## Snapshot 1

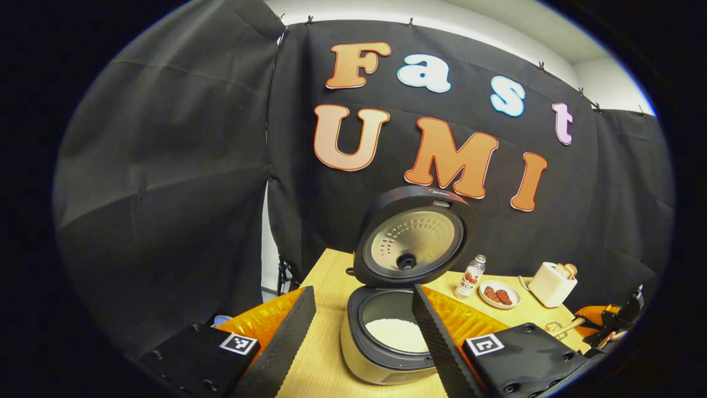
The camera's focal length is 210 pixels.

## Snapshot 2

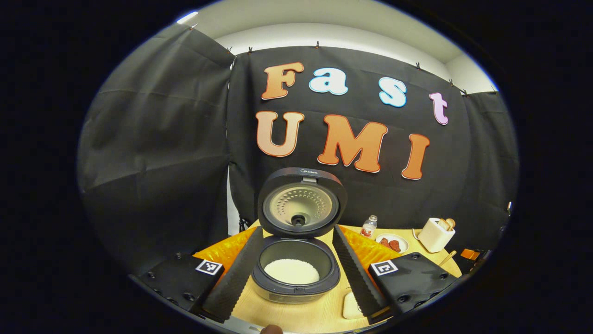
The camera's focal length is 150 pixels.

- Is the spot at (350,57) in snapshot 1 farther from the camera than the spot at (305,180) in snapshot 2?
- Yes.
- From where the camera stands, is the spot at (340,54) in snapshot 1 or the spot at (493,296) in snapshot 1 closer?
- The spot at (493,296) in snapshot 1.
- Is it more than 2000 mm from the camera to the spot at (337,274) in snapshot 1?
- No.
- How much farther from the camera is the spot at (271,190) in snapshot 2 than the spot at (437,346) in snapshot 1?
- 268 mm.
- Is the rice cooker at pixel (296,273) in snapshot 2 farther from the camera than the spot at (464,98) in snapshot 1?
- No.
